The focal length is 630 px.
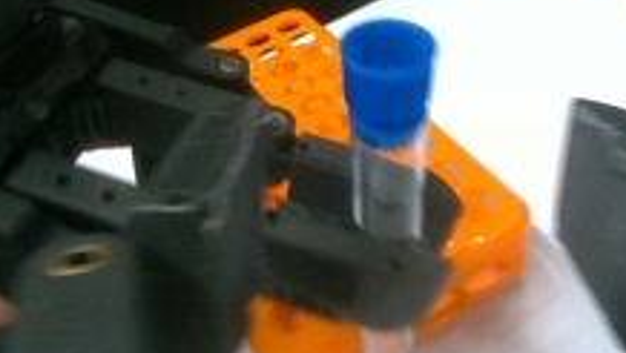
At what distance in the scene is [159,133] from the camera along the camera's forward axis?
165mm

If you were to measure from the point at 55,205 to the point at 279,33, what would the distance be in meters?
0.299

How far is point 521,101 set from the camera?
0.374 metres

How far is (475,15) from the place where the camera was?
0.452m

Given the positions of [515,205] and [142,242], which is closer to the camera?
[142,242]

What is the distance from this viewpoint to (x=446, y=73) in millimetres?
412

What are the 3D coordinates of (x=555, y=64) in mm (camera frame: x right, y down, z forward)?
(158, -73, 391)

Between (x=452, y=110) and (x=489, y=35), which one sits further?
(x=489, y=35)

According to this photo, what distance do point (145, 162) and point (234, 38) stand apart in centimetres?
25.2

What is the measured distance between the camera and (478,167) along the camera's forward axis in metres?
0.279

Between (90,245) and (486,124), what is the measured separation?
12.77 inches

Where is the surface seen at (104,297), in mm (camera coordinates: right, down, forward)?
(-20, 12, 64)

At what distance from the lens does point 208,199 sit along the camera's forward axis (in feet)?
0.244

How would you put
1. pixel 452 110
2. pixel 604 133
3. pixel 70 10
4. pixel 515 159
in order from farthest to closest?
1. pixel 452 110
2. pixel 515 159
3. pixel 70 10
4. pixel 604 133

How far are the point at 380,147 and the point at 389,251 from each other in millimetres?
23

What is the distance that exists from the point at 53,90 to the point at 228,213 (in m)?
0.087

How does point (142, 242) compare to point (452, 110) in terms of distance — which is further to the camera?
point (452, 110)

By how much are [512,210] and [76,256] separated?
216 mm

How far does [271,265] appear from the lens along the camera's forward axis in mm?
137

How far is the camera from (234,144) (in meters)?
0.088

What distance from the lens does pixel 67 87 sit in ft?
0.482

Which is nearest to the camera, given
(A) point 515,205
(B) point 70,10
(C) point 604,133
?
(C) point 604,133

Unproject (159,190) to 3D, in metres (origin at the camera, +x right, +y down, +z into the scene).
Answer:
(-0.018, 0.002, 0.077)
